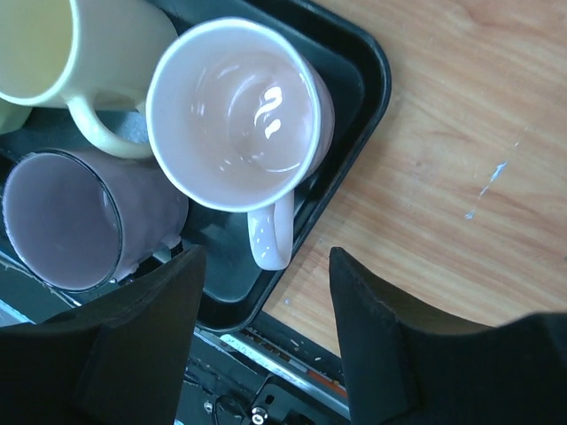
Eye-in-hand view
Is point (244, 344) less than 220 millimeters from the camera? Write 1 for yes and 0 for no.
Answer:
0
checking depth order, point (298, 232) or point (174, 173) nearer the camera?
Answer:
Point (174, 173) is in front.
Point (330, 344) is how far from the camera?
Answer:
Looks like 273 millimeters.
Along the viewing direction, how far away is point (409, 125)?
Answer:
Around 223 millimeters.
